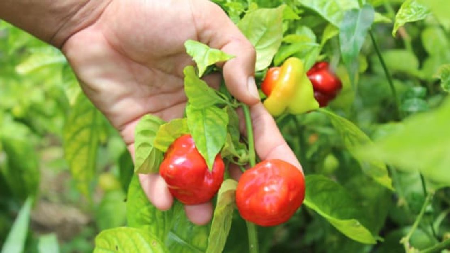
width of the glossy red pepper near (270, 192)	4.3 centimeters.
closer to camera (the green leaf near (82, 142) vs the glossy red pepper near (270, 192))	The glossy red pepper.
